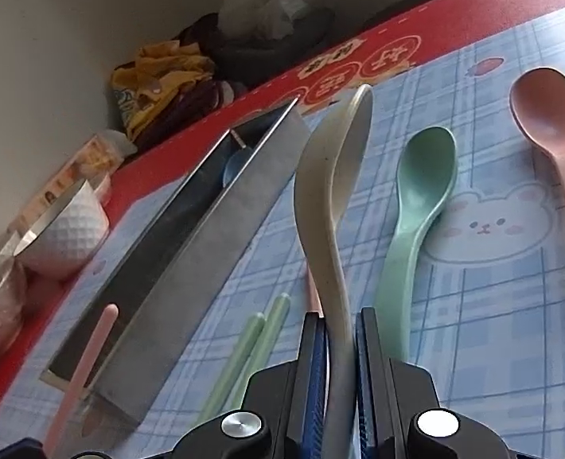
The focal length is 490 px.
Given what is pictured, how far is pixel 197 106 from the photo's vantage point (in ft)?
3.218

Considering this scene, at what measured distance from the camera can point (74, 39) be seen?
111.5 centimetres

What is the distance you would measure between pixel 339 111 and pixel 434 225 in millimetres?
117

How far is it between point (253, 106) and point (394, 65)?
25.7 cm

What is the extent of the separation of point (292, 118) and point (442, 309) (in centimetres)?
24.0

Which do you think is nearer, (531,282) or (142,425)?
(531,282)

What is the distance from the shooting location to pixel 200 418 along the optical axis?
22.7cm

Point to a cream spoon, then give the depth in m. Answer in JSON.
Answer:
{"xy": [332, 202], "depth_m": 0.129}

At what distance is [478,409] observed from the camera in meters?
0.146

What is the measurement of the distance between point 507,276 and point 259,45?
1.065 meters

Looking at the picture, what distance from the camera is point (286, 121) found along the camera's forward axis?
384mm

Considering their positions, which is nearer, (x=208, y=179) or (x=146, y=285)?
(x=146, y=285)

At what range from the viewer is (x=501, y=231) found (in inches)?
7.80

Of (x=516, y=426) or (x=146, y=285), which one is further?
(x=146, y=285)

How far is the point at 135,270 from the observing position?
0.368m

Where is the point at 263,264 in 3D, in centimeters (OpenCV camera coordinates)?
(-1.2, 2.2, 31.0)

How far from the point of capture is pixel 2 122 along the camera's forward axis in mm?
930

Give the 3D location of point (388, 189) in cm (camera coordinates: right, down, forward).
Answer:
(6.2, -2.3, 28.3)
